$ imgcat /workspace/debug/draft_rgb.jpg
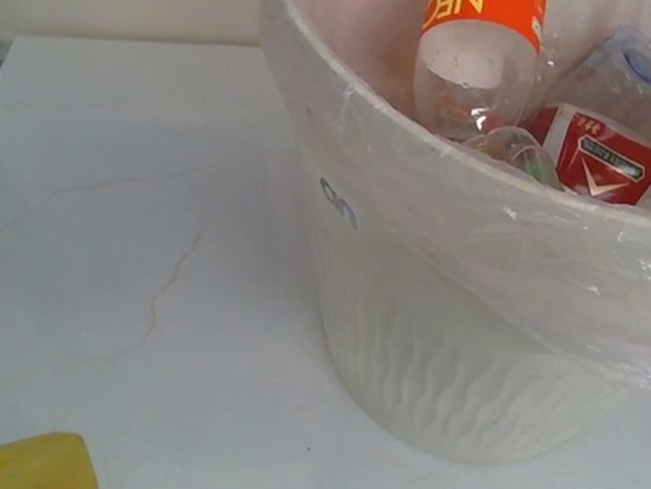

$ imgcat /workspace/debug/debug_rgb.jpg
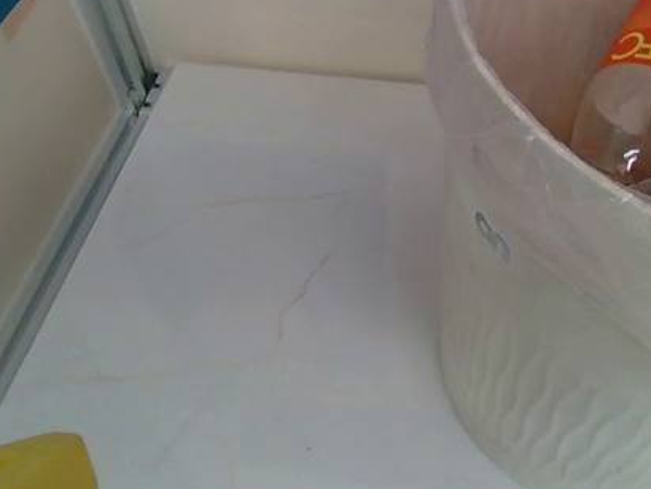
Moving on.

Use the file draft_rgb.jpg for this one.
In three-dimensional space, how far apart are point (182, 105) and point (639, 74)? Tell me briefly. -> They're about 39.1 cm apart.
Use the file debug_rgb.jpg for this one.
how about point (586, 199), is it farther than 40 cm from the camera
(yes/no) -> No.
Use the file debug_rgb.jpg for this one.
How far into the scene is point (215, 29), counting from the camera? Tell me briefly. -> Close to 64.0 cm.
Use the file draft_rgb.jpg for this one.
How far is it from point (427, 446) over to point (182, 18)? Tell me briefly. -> 45.2 cm or so.
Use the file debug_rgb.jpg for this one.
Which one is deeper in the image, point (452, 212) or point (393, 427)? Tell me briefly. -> Point (393, 427), by depth.
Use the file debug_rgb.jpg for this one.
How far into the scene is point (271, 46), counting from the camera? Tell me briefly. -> 64.4 cm, roughly.
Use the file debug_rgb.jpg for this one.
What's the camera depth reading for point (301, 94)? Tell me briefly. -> Approximately 63.5 cm.
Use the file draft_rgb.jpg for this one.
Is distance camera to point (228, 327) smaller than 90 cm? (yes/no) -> Yes.
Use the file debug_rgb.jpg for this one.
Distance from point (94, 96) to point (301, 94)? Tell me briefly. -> About 20.6 cm apart.
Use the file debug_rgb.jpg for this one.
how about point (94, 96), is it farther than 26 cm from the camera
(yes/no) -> Yes.
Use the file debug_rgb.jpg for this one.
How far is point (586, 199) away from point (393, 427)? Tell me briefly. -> It comes to 29.7 cm.
